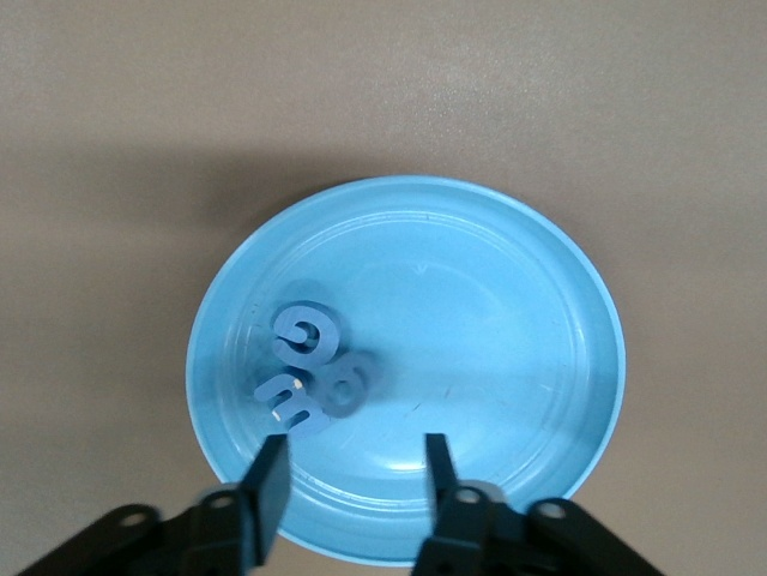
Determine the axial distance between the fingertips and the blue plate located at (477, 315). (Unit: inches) About 2.3 in, forward only.
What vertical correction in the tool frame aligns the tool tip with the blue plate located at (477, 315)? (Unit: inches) Move the gripper 1.6 in up.
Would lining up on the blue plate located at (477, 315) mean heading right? Yep.
